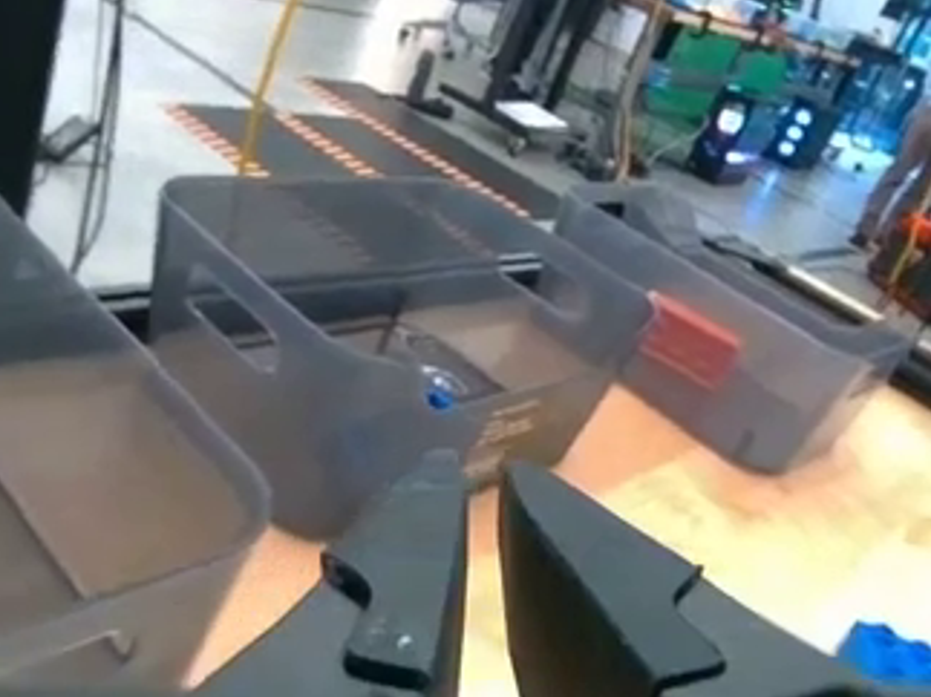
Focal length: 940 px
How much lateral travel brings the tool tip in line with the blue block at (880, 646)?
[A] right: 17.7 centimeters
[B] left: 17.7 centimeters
A

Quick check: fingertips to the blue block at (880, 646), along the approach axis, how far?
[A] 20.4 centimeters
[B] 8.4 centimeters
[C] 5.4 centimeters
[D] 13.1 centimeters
A

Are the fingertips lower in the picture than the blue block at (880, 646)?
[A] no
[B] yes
A

